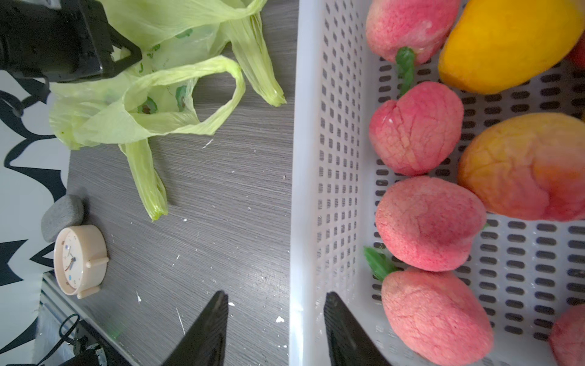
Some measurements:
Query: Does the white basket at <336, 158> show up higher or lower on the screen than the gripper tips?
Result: Higher
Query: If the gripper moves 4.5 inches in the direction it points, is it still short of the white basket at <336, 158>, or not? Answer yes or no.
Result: No
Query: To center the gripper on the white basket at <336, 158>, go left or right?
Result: right
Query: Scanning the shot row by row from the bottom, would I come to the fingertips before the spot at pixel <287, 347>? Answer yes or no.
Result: No
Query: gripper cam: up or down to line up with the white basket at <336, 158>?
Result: up
